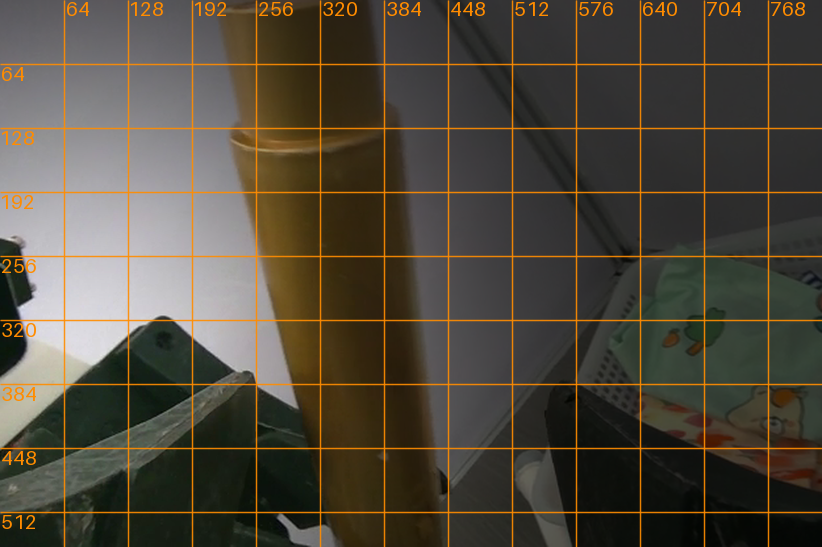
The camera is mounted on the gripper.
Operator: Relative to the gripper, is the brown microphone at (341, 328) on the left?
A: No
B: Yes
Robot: B
